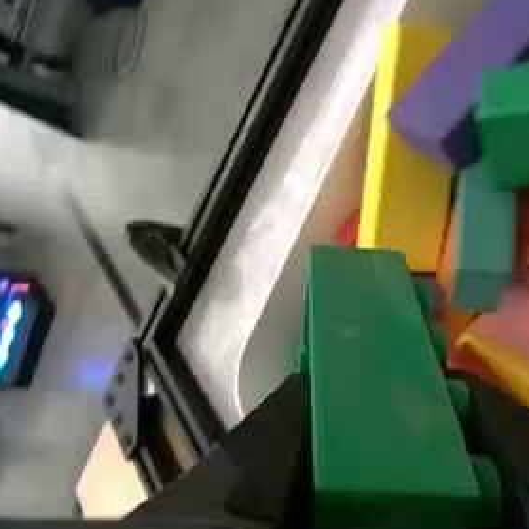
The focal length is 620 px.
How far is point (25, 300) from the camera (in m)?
2.809
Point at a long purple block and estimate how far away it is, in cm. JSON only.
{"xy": [512, 33], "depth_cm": 16.6}
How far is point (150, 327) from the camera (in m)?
0.429
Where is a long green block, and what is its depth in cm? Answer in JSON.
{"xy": [395, 482], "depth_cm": 7.2}
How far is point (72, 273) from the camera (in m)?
2.708
